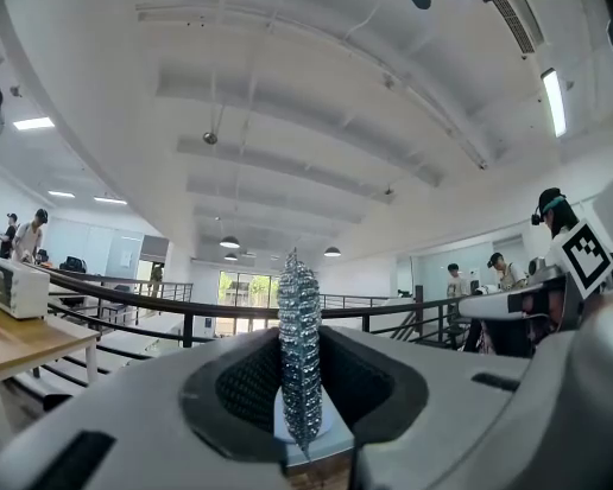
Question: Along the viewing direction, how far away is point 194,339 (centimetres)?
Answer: 98 centimetres

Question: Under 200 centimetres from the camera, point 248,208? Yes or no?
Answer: no

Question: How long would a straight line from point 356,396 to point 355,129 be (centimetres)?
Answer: 352 centimetres

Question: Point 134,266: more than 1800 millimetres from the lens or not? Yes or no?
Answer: yes

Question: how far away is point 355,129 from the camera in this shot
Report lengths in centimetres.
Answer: 278 centimetres

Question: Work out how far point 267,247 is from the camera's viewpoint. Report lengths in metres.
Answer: 7.28 metres

